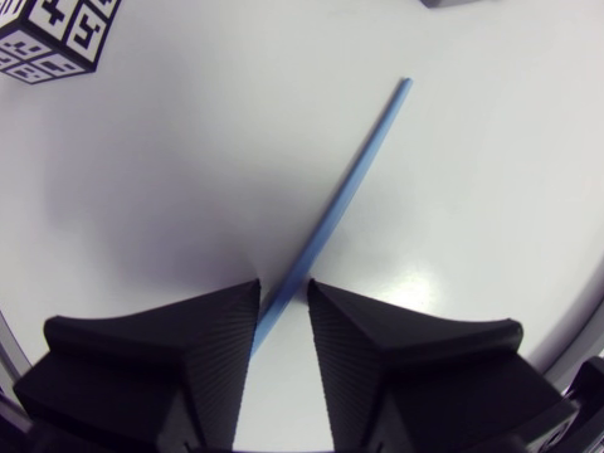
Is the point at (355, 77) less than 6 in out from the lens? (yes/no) yes
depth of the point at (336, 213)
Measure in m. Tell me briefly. The estimated depth of the point at (336, 213) from the camera is 0.113 m.
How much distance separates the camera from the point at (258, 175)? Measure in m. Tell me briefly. The point at (258, 175) lies at roughly 0.111 m from the camera.
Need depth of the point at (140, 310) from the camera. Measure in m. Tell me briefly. The estimated depth of the point at (140, 310) from the camera is 0.114 m.
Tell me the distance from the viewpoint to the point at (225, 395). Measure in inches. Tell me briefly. The distance between the lens and the point at (225, 395) is 2.6 in.
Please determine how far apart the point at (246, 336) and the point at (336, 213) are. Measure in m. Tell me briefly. The estimated distance from the point at (336, 213) to the point at (246, 336) is 0.058 m.
